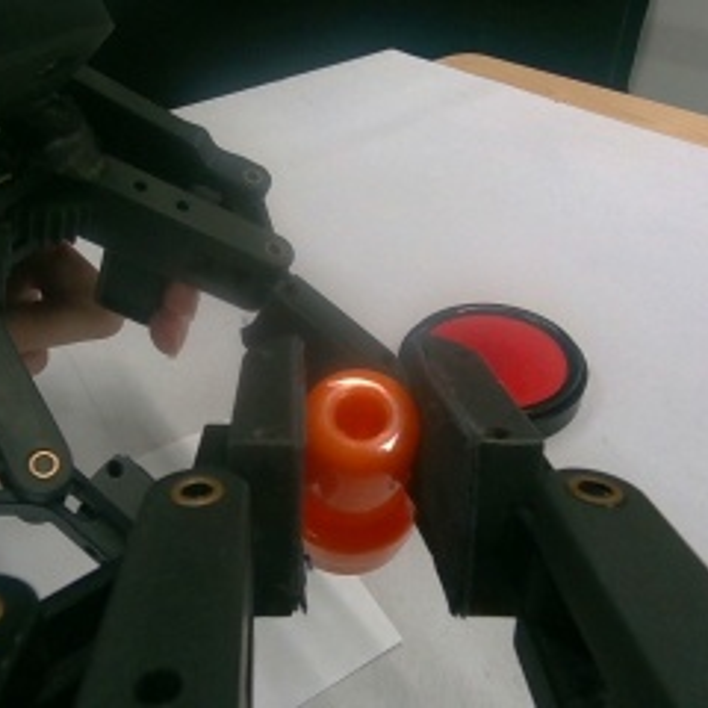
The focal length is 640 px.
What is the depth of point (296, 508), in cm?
7.7
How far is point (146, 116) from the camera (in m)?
0.149
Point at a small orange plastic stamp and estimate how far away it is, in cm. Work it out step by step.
Position in the image: (358, 405)
Opposite edges: (357, 571), (364, 371)
Apparent size = sqrt((364 - 357)**2 + (571 - 371)**2) = 200 px
Real size ~ 3.1 cm
Depth = focal length * real size / apparent size = 640 * 3.1 / 200 = 9.9 cm
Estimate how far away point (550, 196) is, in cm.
36.0
